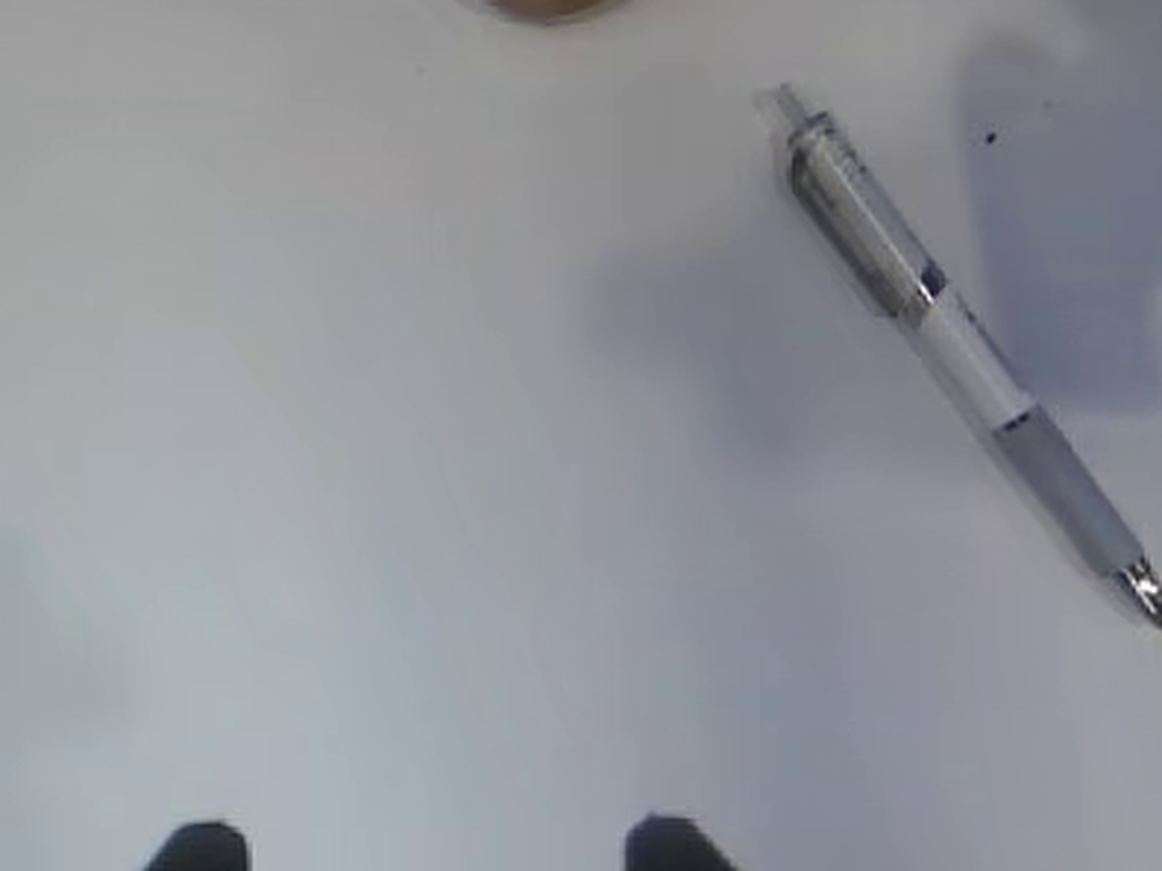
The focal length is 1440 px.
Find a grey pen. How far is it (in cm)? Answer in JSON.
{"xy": [831, 180], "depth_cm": 33.2}
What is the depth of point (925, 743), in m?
0.323
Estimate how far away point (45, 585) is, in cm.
34.5
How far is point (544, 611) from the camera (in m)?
0.334
